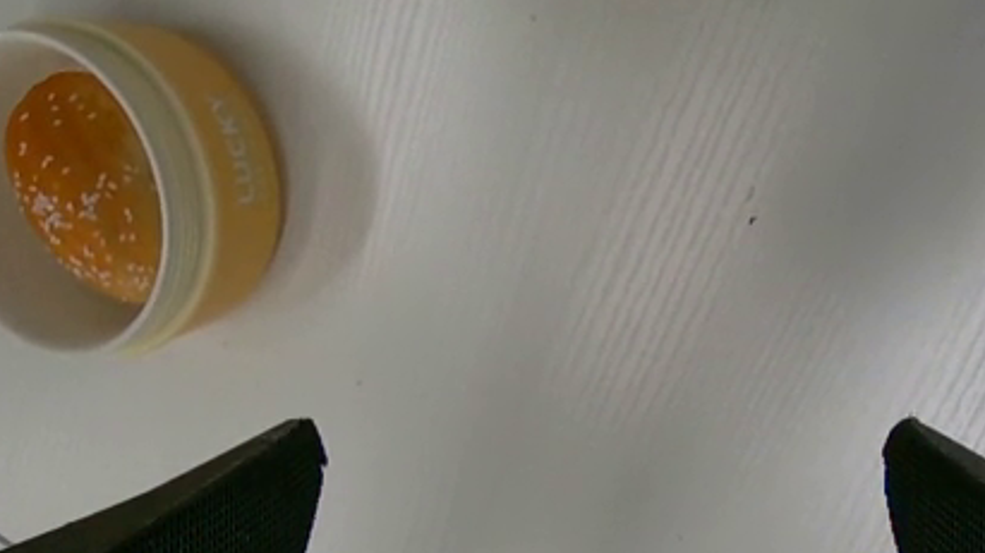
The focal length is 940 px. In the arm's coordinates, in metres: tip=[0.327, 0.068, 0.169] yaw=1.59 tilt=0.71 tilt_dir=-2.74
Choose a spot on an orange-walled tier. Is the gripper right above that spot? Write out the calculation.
Orange-walled tier: pixel (94, 180)
Where the gripper would land: (754, 267)
Offset right in the image ≈ -0.205 m
Offset up in the image ≈ 0.025 m
Image right, in the arm's axes = (cos(yaw), sin(yaw)) = (cos(1.59), sin(1.59)) = (-0.019, 1.000)
Image up, in the arm's axes = (-sin(yaw), cos(yaw)) = (-1.000, -0.019)
Move = offset right · image right + offset up · image up = -0.205 · (-0.019, 1.000) + 0.025 · (-1.000, -0.019) = (-0.021, -0.205) m
New position = tip + move = (0.327, 0.068) + (-0.021, -0.205) = (0.306, -0.137) m
Distance to move = √((-0.021)² + (-0.205)²) = 0.206 m
Lined up (within 0.02 m)? 0.206 ≥ 0.02, so no
